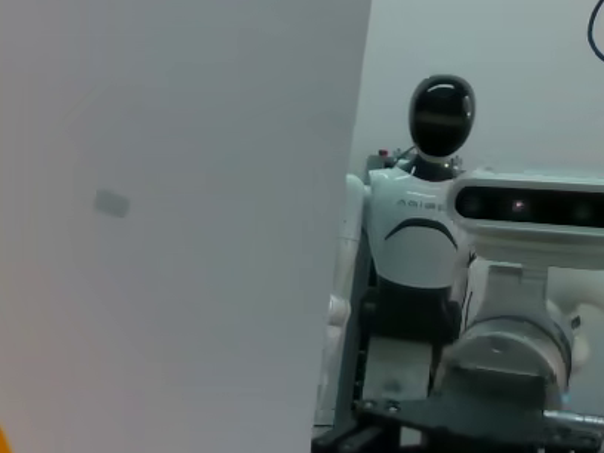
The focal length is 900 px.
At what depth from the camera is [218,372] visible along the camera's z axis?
780 mm

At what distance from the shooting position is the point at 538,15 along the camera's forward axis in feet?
9.344

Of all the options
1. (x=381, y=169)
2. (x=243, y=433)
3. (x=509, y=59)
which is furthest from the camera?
(x=509, y=59)

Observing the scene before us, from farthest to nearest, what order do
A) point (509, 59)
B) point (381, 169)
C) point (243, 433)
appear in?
point (509, 59) → point (381, 169) → point (243, 433)

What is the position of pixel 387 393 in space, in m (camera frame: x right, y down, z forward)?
(0.233, 0.459, 2.498)

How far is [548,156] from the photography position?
9.321 ft

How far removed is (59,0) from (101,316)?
279 millimetres

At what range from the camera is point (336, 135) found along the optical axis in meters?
0.779

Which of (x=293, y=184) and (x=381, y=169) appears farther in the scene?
(x=381, y=169)

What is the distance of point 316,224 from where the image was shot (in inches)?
30.72

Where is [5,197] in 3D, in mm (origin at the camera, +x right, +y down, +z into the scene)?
(-262, -26, 783)

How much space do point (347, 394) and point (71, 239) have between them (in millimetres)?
1836

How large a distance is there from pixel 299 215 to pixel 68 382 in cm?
25.1

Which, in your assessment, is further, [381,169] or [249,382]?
[381,169]

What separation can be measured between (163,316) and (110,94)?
0.200 metres

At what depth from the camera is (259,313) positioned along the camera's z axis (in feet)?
2.561

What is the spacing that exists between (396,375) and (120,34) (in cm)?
185.0

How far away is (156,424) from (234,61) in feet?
1.061

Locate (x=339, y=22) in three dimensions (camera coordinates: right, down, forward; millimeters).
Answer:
(31, -173, 778)

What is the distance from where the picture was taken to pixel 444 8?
286.0 cm

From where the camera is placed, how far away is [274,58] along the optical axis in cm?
78.0

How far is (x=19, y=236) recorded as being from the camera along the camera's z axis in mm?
782

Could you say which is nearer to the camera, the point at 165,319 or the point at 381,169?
the point at 165,319
